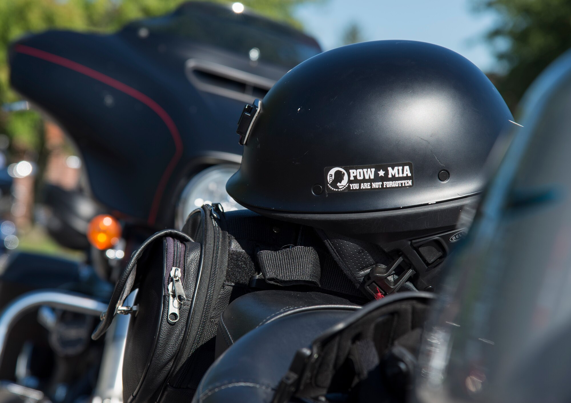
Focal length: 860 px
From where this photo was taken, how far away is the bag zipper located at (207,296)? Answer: ~783 mm
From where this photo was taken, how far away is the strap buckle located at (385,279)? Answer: ~809 mm
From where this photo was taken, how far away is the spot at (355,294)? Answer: ~830 mm
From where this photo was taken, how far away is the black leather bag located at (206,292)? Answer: ~781 mm
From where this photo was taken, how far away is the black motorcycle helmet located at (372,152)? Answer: ~801 mm
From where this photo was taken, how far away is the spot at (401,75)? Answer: ~810 mm
